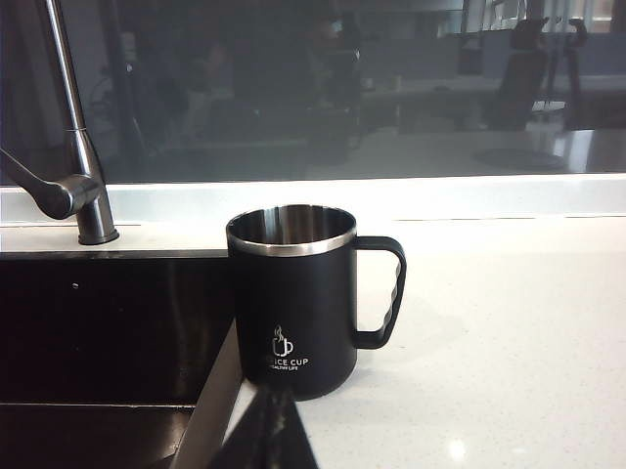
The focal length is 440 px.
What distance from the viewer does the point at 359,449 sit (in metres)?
0.250

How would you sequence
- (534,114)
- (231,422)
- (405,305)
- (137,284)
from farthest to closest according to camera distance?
(534,114) → (137,284) → (405,305) → (231,422)

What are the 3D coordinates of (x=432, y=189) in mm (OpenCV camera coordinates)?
(155, -60, 603)

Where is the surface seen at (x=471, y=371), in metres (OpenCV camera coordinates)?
(0.106, 0.096, 0.310)

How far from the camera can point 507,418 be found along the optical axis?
0.268 metres

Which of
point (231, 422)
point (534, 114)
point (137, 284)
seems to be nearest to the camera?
point (231, 422)

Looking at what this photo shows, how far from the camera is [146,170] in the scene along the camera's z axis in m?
0.626

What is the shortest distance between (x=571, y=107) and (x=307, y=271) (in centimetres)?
50.9

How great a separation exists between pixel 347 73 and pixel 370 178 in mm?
142

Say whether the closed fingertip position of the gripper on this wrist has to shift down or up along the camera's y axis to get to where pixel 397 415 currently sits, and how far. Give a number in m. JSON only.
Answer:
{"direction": "down", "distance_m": 0.075}

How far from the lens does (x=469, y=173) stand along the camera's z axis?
0.618 metres

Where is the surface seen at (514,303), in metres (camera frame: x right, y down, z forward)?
(0.174, 0.063, 0.399)

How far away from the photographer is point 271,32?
0.566 meters

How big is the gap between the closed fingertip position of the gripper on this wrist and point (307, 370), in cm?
19.0

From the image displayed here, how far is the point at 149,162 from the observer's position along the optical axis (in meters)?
0.623

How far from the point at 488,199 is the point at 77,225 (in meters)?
0.542

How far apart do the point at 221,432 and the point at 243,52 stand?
0.470m

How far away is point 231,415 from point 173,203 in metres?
0.405

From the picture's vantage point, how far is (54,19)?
1.623ft

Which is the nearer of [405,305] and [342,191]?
[405,305]

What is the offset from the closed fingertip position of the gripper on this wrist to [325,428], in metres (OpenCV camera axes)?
(0.013, 0.079, 0.170)

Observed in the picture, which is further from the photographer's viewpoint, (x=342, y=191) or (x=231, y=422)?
(x=342, y=191)

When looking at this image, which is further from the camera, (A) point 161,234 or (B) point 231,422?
(A) point 161,234

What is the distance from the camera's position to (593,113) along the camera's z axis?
23.18 inches

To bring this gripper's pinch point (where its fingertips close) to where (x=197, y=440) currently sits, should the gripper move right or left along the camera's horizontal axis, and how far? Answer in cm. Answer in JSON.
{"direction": "left", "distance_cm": 6.1}

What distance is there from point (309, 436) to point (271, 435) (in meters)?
0.195

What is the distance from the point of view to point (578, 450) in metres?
0.244
